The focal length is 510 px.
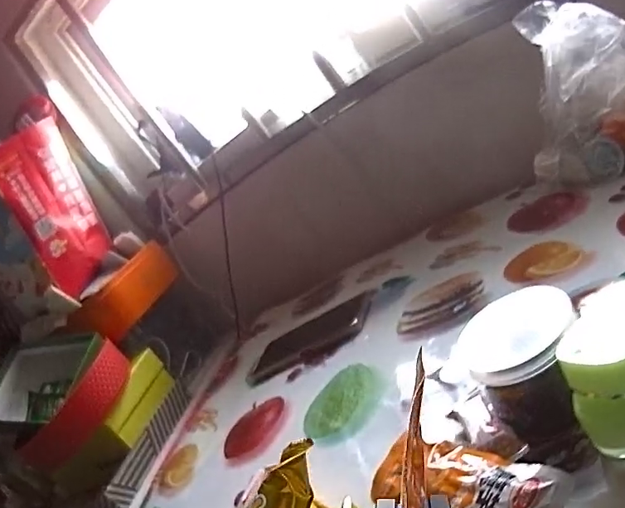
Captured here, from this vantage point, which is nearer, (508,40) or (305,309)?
(508,40)

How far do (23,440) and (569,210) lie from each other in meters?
0.73

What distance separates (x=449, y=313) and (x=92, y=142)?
73.1cm

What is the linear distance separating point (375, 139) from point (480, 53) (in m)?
0.19

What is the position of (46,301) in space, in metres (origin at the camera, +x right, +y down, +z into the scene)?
(-0.434, 0.051, 0.749)

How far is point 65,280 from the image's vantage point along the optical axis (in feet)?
2.46

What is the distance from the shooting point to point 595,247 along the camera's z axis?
15.24 inches

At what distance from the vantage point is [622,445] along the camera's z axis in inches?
7.78

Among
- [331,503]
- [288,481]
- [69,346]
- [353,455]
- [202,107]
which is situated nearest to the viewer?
[288,481]

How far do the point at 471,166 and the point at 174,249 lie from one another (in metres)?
0.50

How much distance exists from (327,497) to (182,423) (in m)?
0.40

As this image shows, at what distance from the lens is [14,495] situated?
79.9 cm

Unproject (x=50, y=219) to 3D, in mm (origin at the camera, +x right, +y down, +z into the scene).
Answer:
(-424, -78, 756)

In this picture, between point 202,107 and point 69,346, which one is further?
point 202,107

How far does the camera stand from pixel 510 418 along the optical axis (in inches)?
10.27

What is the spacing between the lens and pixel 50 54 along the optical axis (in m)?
0.87

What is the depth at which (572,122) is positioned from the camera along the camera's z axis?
48.5 cm

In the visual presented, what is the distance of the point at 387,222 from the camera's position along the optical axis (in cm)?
72.9

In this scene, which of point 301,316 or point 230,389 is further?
point 301,316

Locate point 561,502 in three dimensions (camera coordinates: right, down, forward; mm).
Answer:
(110, 108, 188)

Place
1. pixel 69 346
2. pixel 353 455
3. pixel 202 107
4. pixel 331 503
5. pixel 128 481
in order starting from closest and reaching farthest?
pixel 331 503 < pixel 353 455 < pixel 128 481 < pixel 69 346 < pixel 202 107

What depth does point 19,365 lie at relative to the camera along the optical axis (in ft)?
2.41

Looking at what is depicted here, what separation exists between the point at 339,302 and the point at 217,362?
24.3 centimetres
